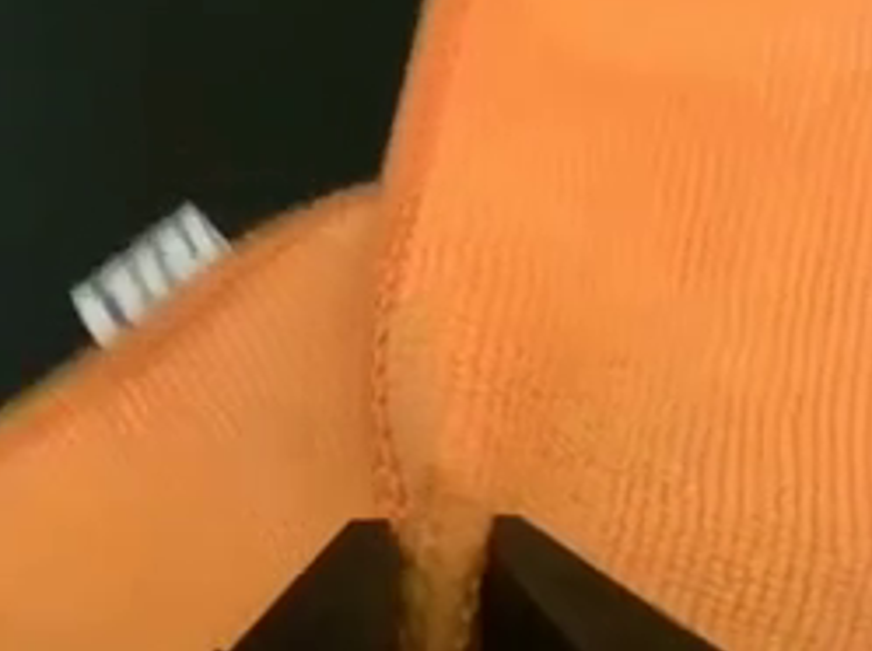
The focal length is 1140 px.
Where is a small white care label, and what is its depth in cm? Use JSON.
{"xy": [180, 243], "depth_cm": 16.2}
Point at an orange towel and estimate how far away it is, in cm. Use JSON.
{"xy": [870, 281], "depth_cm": 13.6}
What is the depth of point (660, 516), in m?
0.127
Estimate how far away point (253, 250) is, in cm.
15.7
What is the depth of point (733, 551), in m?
0.126
